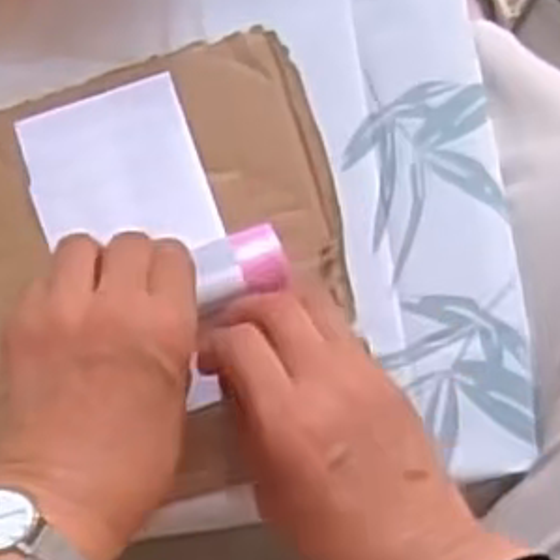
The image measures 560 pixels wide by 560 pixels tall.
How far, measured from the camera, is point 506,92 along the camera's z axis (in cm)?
77.4

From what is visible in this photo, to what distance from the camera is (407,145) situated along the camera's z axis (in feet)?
1.97

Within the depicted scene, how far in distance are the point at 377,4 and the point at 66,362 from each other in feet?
0.81

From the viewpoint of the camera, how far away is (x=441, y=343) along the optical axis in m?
0.60

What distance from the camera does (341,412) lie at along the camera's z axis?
500mm

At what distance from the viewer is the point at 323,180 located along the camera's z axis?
0.60 meters

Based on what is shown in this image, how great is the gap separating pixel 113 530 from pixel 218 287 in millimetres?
133

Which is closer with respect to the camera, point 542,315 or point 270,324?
point 270,324

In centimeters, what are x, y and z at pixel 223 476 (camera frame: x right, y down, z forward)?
(-2.6, 8.8, 57.9)

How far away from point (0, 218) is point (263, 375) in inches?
6.53

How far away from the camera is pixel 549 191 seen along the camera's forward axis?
621 millimetres

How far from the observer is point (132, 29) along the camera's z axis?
0.61m

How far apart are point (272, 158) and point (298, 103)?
0.03 meters

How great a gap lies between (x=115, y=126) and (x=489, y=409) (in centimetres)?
21.8

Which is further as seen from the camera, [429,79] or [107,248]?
[429,79]

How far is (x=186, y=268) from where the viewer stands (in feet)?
1.76

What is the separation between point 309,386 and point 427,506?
0.07 metres

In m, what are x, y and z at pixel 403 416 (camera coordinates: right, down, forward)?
(0.049, 0.055, 0.521)

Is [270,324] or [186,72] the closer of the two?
[270,324]

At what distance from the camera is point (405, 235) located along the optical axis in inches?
23.67

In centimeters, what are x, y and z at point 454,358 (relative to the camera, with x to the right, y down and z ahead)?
(8.0, 3.6, 59.9)
